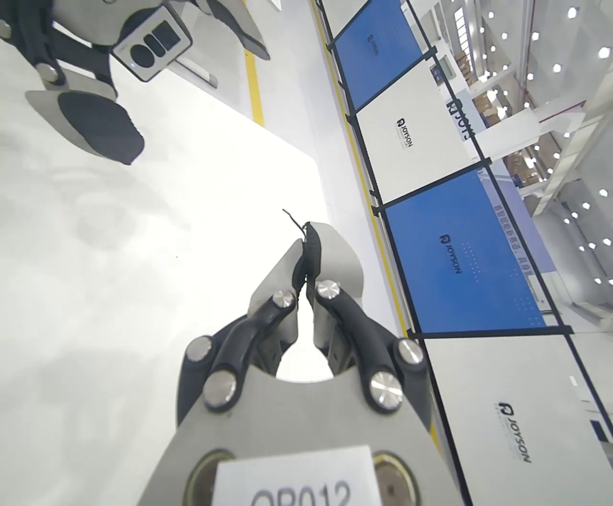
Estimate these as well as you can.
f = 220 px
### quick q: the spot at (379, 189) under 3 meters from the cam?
Yes

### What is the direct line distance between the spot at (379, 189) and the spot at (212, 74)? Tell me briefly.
Roughly 1.62 meters.

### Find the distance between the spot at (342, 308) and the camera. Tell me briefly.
0.08 meters, roughly.

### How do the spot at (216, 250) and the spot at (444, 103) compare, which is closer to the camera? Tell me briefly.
Should be the spot at (216, 250).

